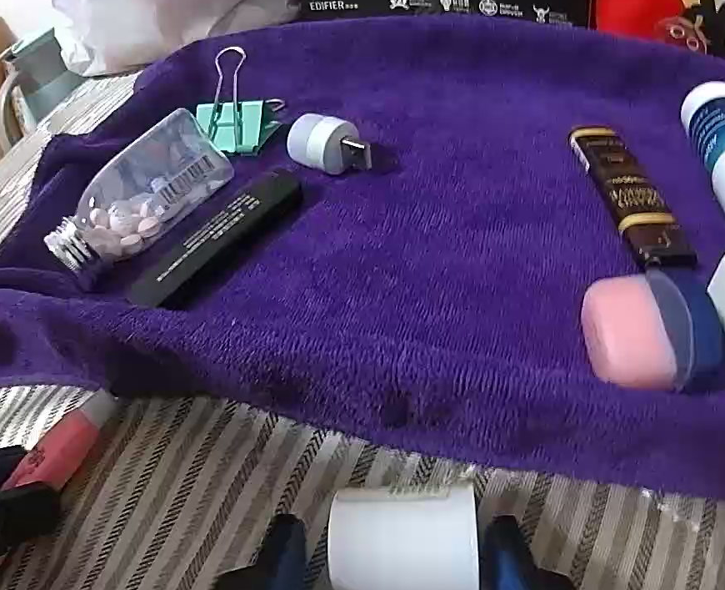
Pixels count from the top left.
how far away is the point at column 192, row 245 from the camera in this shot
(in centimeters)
18.1 centimeters
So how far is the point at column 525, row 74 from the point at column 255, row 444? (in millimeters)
211 millimeters
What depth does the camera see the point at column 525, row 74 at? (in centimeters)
23.2 centimeters
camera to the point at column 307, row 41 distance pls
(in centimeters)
26.0 centimeters
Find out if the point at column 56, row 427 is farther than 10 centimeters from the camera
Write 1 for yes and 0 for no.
1
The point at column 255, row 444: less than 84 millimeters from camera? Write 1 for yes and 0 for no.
0
